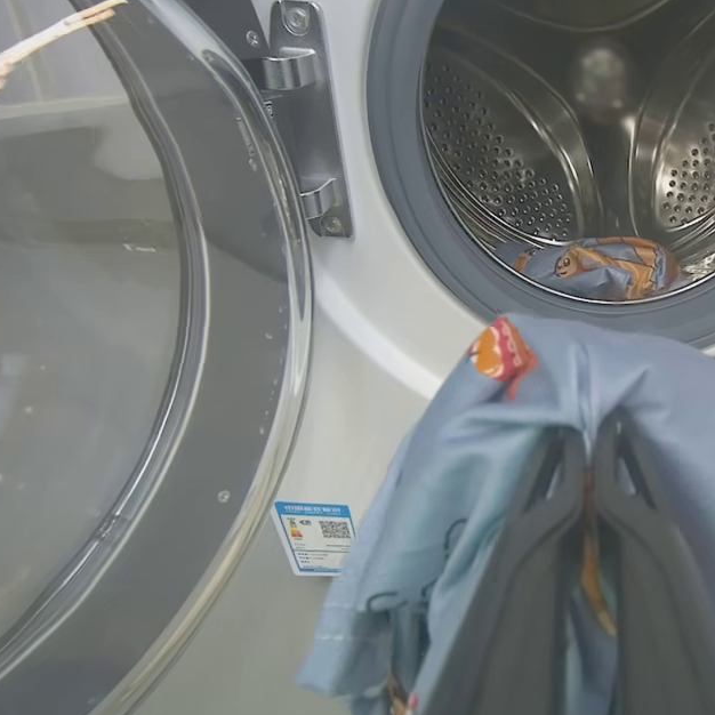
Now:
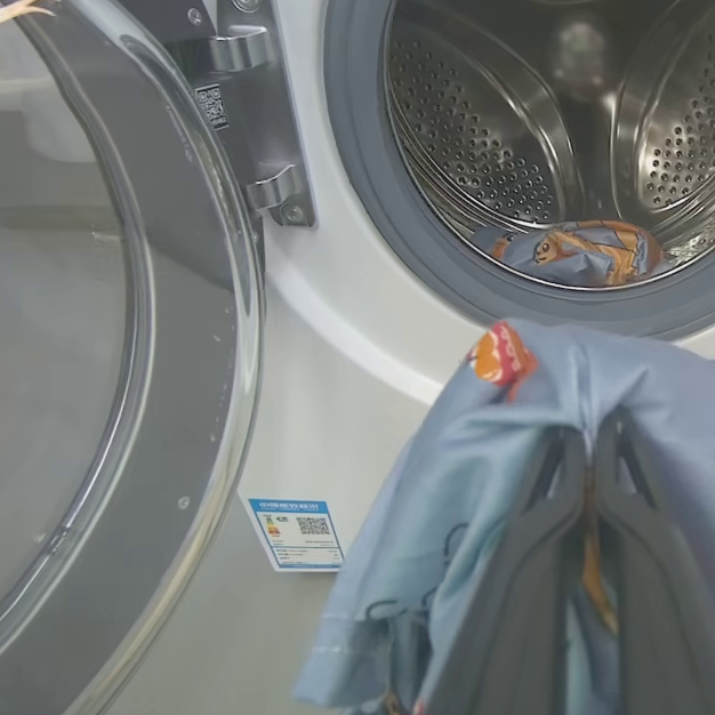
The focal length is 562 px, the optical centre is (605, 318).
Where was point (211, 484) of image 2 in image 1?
[258, 479]
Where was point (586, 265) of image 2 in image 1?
[606, 279]
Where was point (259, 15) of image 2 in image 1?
[309, 38]
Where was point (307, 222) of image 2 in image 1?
[345, 233]
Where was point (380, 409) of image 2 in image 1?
[406, 415]
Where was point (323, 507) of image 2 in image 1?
[345, 511]
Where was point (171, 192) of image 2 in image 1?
[237, 198]
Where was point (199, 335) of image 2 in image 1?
[252, 333]
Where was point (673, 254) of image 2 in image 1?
[689, 271]
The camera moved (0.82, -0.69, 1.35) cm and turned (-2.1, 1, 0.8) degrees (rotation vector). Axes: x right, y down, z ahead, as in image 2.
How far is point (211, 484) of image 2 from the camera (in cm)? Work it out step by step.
Same point in image 1: (258, 479)
Lens distortion: too large to triangulate
Depth by eye ~ 21.8 cm
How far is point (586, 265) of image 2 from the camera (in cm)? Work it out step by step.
Same point in image 1: (606, 279)
Lens distortion: small
Corrected for the turn = (606, 279) rotated by (2.1, -1, -0.8) degrees = (595, 258)
Shift in x = 595 - 586 = 9 px, too small to triangulate
Depth by eye ~ 50.4 cm
